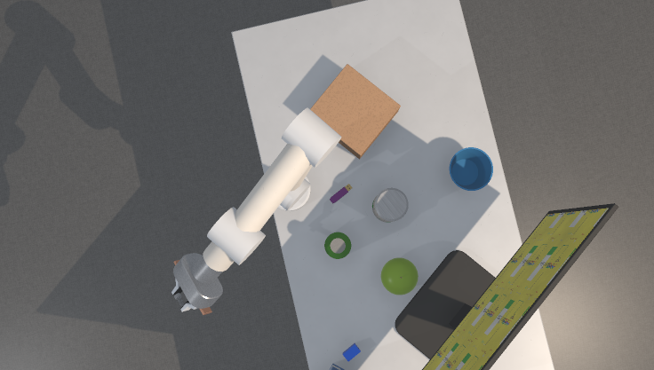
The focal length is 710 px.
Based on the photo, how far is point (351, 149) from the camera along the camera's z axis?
4.806ft

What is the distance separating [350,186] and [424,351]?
0.379 meters

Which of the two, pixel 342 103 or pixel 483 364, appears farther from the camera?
pixel 342 103

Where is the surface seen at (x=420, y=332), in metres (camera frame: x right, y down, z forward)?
(0.196, 0.309, 1.481)

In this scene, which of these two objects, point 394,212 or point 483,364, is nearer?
point 483,364

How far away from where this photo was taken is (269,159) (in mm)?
1522

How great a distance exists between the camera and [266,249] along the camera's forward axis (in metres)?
2.107

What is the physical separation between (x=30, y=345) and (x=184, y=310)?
1.030 m

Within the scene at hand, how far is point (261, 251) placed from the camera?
2.107 meters

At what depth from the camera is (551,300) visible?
6.838 ft

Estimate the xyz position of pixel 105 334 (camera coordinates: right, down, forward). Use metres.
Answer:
(-0.657, 0.445, 2.096)

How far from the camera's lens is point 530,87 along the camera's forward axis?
83.88 inches

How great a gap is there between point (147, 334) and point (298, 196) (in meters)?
1.001

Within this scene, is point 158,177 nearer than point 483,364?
No

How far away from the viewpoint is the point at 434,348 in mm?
1478

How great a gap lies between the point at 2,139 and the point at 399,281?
54.24 inches

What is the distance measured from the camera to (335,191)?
4.970 ft
